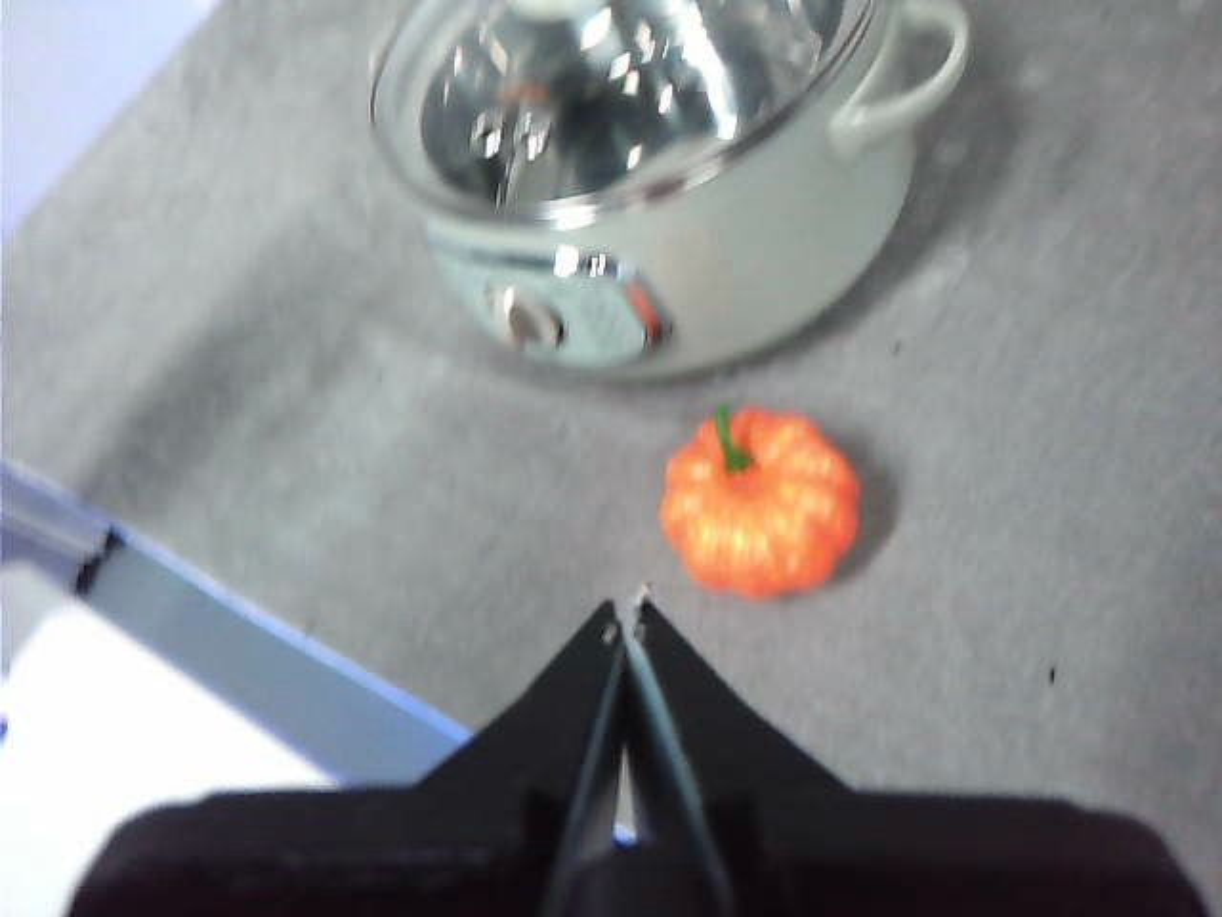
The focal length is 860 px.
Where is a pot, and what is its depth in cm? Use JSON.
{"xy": [688, 211], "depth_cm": 33.2}
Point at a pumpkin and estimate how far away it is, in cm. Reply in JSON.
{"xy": [760, 505], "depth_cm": 34.1}
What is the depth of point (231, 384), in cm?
56.2
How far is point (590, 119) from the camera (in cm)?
52.0
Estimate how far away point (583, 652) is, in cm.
10.9
